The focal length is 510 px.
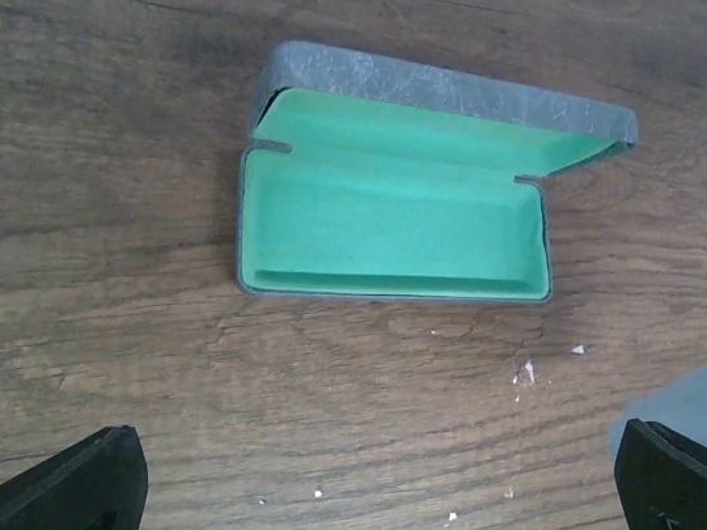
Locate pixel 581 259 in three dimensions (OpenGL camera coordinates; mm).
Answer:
(136, 3, -298)

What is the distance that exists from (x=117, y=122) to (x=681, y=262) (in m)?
0.339

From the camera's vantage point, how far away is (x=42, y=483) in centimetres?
7.1

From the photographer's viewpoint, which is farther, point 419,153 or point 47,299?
point 419,153

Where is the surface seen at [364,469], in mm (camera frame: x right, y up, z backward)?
(5, -93, -233)

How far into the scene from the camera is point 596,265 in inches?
11.84

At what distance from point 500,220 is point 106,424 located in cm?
21.2

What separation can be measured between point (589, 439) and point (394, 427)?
0.390 feet

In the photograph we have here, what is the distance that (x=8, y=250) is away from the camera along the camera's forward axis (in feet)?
0.668

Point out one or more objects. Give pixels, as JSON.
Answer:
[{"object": "open glasses case", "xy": [393, 224]}]

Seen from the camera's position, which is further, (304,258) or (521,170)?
(521,170)

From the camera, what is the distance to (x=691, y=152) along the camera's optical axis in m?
0.349

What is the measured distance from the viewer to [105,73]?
22.8 centimetres

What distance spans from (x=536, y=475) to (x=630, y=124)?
0.178m

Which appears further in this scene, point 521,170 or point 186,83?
point 521,170

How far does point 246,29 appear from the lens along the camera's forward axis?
25.4 cm

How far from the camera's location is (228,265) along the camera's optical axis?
0.230m

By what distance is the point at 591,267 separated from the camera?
0.299 meters
